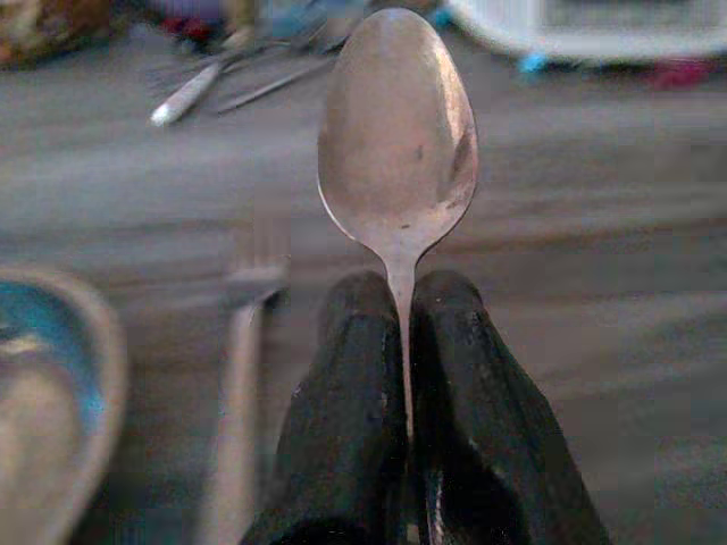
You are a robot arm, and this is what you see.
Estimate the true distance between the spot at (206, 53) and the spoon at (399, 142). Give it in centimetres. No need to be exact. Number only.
32

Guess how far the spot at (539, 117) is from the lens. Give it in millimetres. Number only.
288

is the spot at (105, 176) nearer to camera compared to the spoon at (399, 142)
No.

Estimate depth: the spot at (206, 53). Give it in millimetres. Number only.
376

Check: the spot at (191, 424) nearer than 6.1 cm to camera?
No.

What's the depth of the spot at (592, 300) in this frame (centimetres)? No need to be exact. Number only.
18

